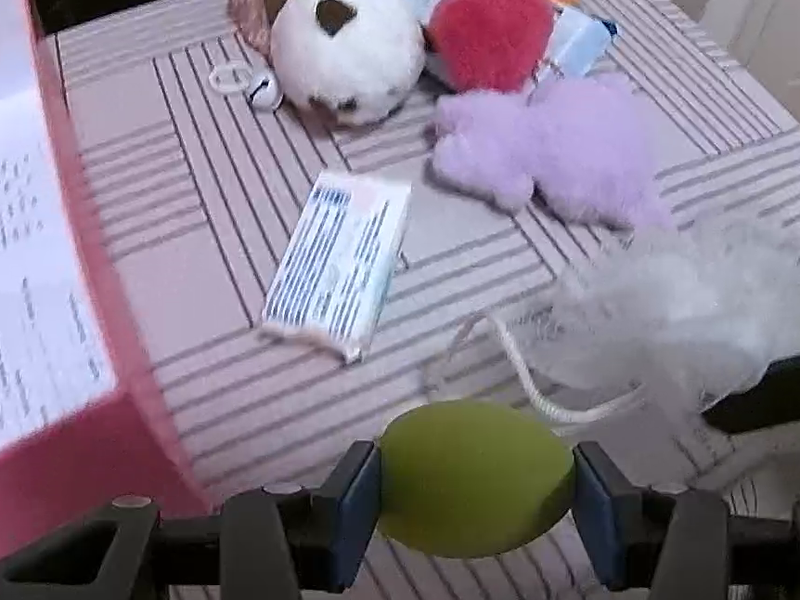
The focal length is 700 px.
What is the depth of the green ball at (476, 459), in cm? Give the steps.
Real size ≈ 3.4 cm
Edges: (475, 557), (477, 401)
Apparent size = √((477 − 475)² + (557 − 401)²) = 156 px
Depth = focal length × real size / apparent size = 700 × 3.4 / 156 = 15.3 cm
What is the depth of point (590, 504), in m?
0.126
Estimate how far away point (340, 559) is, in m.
0.105
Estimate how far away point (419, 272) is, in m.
0.294
